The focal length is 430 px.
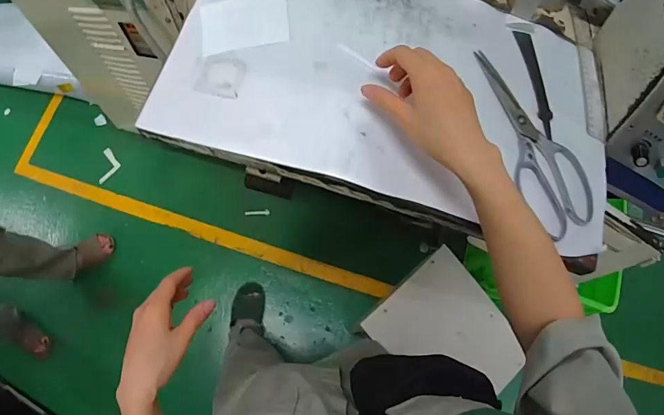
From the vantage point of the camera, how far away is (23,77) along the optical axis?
1328 millimetres

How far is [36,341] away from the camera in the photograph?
1.120 metres

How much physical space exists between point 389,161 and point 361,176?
31 mm

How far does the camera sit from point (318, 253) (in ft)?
4.429

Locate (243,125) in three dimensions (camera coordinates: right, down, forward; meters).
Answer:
(-0.087, -0.082, 0.411)

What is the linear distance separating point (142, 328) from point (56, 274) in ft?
3.481

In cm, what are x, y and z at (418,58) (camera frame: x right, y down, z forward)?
(8.6, -13.3, 36.8)

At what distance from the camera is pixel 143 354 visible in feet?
1.124

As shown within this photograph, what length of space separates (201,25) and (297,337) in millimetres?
1032

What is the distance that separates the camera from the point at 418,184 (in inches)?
15.82

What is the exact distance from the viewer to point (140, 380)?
332 millimetres

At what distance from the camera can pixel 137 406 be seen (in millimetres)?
322

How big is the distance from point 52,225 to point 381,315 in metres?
1.169

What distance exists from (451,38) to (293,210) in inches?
36.46

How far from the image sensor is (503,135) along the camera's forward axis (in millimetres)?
421

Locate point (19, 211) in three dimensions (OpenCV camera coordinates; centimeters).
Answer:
(-117.6, 1.5, 129.9)

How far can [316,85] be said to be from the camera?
42.8 cm
